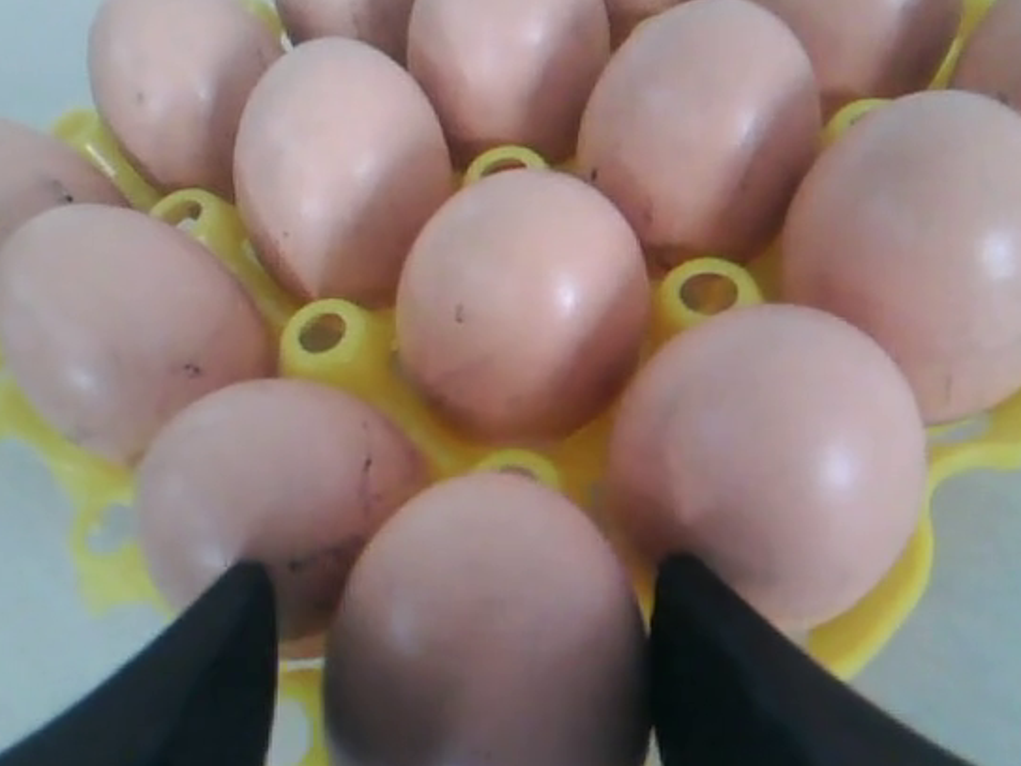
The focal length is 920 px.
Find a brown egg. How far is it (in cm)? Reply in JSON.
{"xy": [487, 652], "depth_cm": 10.0}
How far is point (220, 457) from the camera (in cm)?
12.8
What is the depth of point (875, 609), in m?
0.141
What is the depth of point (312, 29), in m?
0.211
